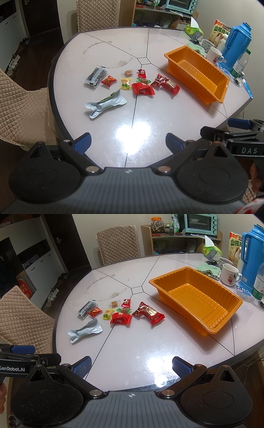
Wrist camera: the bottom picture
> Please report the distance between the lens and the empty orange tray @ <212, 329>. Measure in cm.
24.3 centimeters.
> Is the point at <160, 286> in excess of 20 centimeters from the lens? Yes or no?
Yes.
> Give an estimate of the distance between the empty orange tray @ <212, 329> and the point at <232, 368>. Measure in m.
0.136 meters.
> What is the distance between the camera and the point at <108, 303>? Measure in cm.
47.3 centimeters.
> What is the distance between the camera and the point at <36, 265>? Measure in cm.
166.6 centimeters.
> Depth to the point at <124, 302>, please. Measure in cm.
42.5 centimeters.
